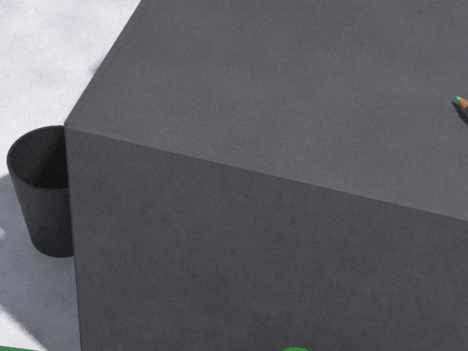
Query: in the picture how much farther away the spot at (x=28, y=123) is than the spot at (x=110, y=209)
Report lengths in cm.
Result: 38.7
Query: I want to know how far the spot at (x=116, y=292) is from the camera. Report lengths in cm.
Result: 65.6
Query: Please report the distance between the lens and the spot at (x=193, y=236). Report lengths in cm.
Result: 59.4
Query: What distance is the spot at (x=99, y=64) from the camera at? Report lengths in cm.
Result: 106.9
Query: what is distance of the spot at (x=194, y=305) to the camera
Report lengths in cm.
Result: 64.2
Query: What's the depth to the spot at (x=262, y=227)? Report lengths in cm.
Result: 57.2
